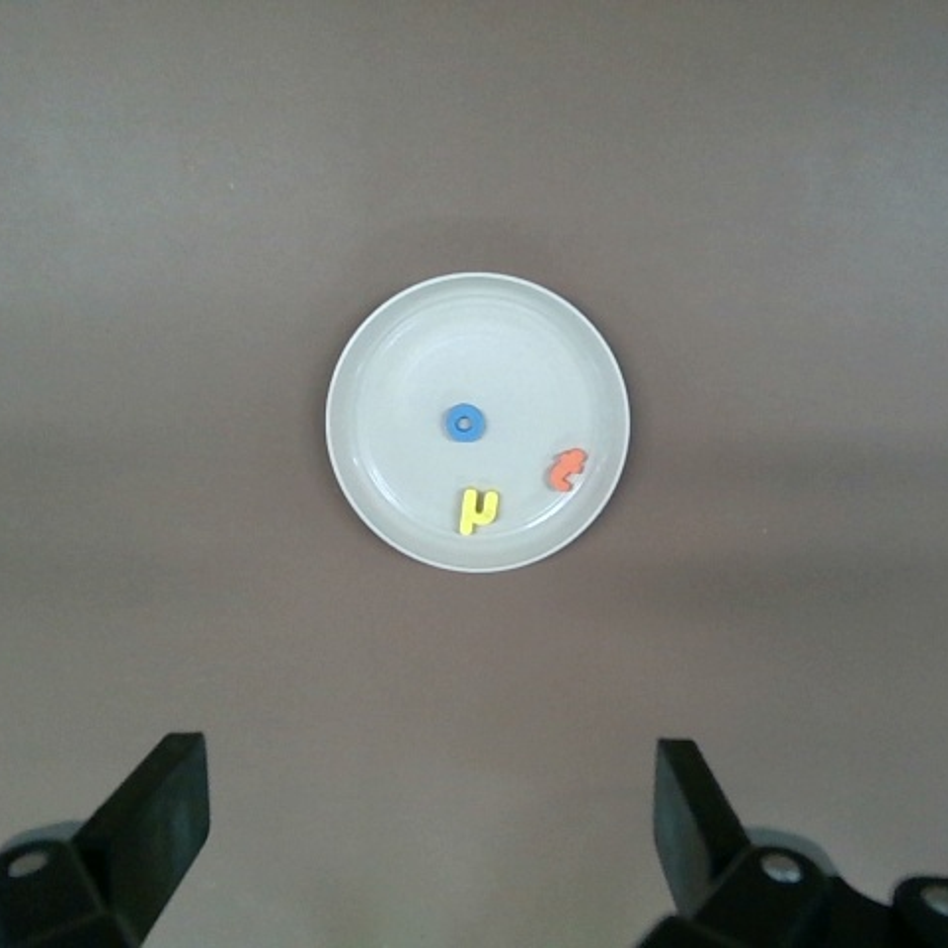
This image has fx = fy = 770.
How far forward is the beige plate at (x=447, y=338), measured from the fingertips along where the gripper points?
(A) 54.0 cm
(B) 35.6 cm
(B)
